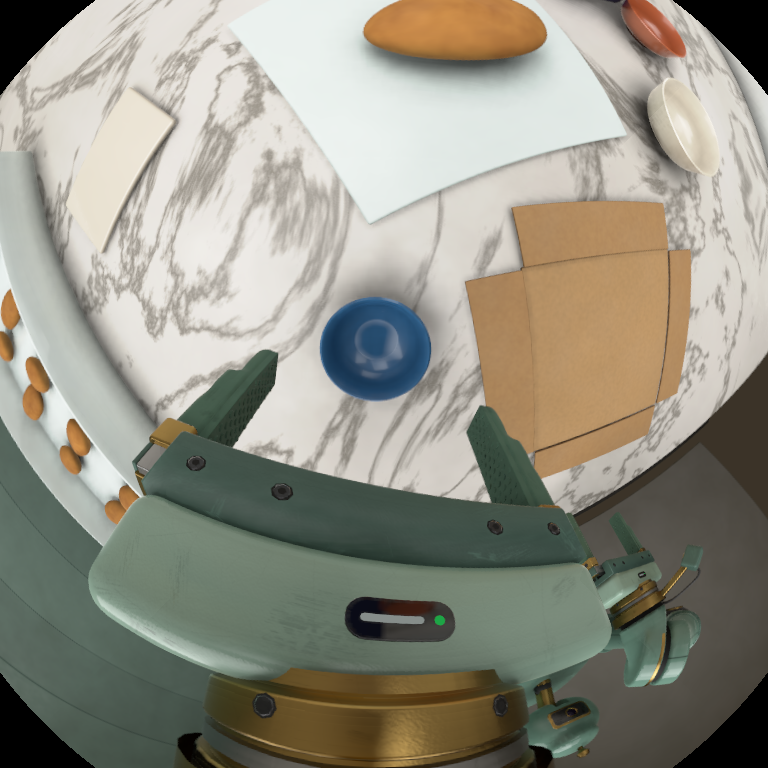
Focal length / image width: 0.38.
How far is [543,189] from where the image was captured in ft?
0.571

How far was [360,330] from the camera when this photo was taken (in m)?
0.227

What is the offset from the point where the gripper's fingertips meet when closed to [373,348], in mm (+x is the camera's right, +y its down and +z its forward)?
(-6, -35, 81)

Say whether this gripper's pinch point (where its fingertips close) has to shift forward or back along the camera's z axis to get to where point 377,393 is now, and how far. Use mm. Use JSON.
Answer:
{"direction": "forward", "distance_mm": 73}

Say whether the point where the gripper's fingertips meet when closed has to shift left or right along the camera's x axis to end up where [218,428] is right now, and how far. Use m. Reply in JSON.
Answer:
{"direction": "left", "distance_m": 0.052}

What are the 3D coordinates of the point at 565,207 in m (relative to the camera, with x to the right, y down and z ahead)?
(0.149, -0.145, 0.174)

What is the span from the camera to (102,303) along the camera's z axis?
211mm

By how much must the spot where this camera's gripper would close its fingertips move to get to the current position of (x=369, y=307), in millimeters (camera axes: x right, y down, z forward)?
(-8, -63, 60)

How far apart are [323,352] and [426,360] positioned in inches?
2.93

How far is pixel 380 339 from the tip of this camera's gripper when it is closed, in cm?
8.8

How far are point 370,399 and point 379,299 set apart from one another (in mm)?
77

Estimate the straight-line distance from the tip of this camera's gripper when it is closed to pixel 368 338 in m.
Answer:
0.089

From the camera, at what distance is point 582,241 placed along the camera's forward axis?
186 millimetres

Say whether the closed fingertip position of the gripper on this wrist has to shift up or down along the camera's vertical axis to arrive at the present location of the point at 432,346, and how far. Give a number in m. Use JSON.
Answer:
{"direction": "up", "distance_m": 0.037}

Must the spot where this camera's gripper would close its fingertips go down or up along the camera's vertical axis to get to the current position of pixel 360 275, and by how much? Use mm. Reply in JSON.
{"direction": "up", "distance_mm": 90}

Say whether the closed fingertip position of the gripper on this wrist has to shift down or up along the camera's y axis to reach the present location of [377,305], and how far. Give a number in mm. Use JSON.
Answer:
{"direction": "up", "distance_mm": 64}

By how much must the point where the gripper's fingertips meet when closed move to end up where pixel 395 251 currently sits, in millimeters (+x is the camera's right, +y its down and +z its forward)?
(12, -107, 52)

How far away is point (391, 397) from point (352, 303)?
0.252ft

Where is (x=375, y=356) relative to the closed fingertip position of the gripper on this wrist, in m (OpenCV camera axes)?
(-0.004, -0.028, 0.084)

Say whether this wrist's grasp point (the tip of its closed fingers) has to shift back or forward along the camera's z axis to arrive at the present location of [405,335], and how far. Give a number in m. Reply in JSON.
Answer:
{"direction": "forward", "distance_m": 0.073}
